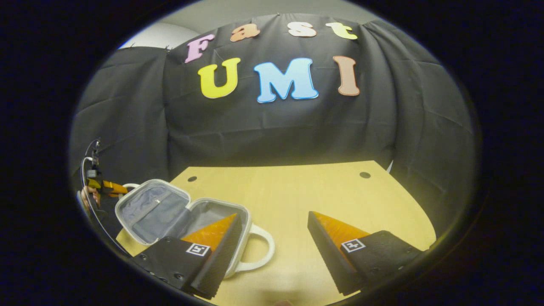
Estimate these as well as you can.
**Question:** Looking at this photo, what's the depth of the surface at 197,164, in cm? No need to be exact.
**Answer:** 88 cm

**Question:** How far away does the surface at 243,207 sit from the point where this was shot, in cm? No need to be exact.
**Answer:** 33 cm

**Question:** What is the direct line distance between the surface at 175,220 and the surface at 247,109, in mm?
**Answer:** 672 mm

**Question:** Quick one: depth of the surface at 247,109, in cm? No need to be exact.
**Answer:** 70 cm

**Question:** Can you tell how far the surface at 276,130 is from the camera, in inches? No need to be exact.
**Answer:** 28 in

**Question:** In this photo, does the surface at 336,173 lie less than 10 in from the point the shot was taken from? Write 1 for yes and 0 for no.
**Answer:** 0

